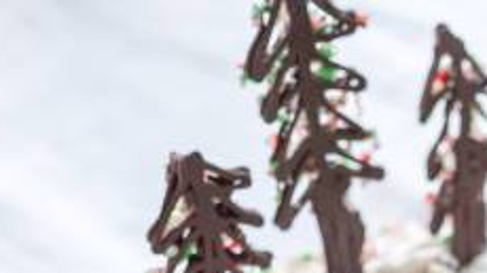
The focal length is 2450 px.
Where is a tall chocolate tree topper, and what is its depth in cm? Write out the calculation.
Pixel: (462, 144)
Endpoints: (443, 24), (469, 261)
Size in the image = sqrt((469 - 443)^2 + (261 - 24)^2) = 238 px
Physical size: about 7.6 cm
Distance from the camera = focal length * physical size / size in the image = 2450 * 7.6 / 238 = 78.2 cm
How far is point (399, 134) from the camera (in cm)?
103.4
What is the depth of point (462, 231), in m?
0.799
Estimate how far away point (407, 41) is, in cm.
109.1
